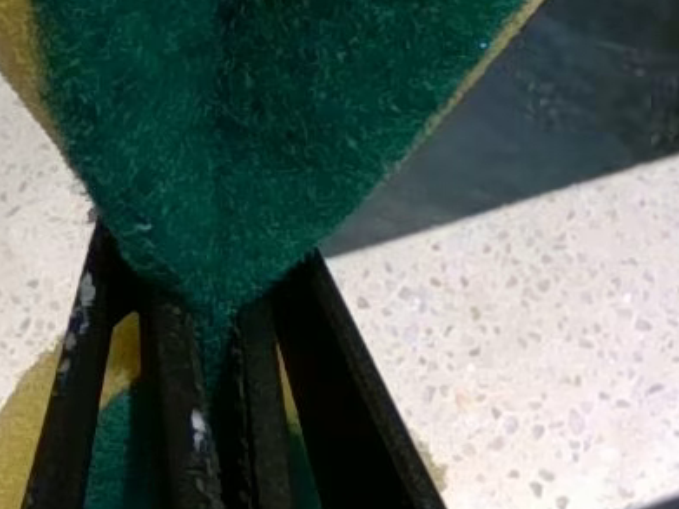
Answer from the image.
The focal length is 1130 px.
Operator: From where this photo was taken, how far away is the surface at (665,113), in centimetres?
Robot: 62.5 cm
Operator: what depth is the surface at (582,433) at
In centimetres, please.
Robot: 33.3 cm
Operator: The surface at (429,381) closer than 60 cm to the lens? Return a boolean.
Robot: true
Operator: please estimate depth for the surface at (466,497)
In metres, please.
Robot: 0.316 m
